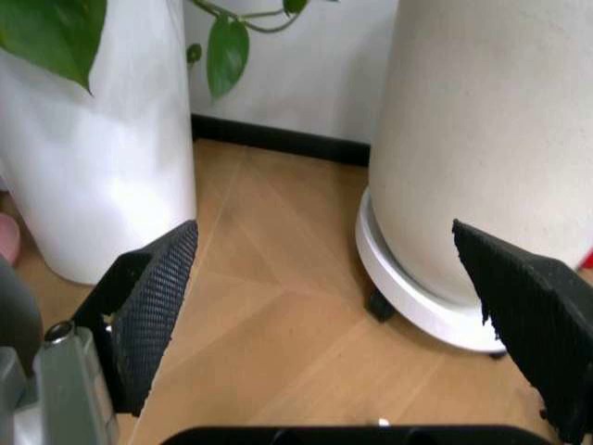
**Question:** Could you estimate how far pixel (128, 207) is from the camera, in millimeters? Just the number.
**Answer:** 558

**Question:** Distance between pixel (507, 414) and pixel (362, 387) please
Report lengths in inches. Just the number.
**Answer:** 10.2

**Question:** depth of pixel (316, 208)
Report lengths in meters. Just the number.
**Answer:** 0.832

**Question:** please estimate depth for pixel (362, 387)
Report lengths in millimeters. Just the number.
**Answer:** 538

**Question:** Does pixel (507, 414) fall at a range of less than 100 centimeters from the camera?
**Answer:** Yes

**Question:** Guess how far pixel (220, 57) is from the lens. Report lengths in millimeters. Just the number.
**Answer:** 402

